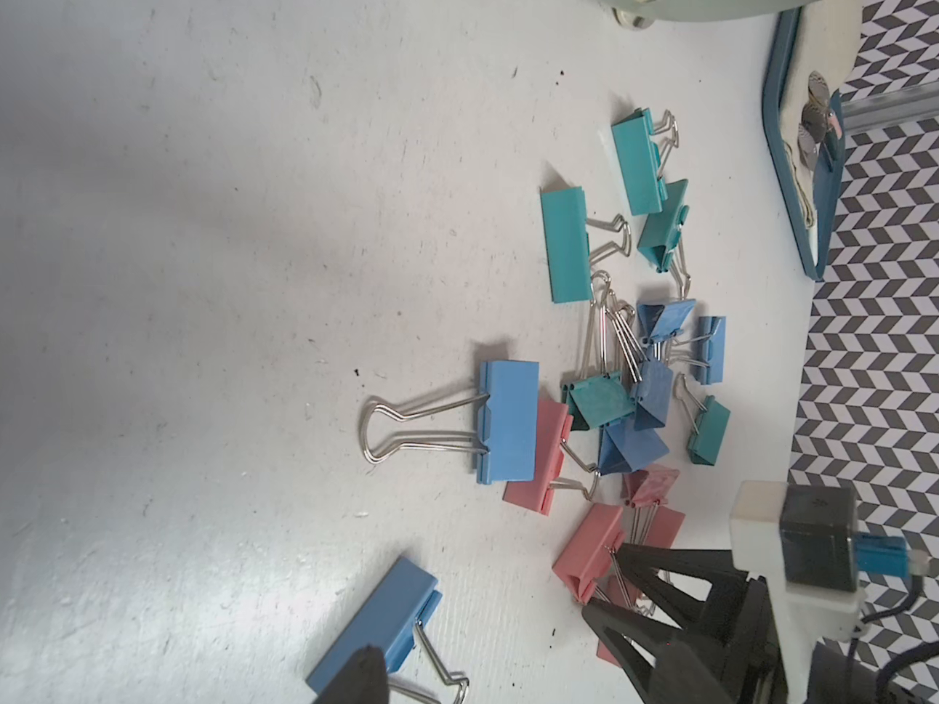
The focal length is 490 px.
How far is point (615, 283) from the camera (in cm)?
30.2
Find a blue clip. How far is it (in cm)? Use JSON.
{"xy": [506, 421], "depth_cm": 21.5}
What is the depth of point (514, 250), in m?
0.230
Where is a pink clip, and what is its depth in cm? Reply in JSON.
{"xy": [583, 560], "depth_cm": 27.8}
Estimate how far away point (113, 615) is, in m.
0.127
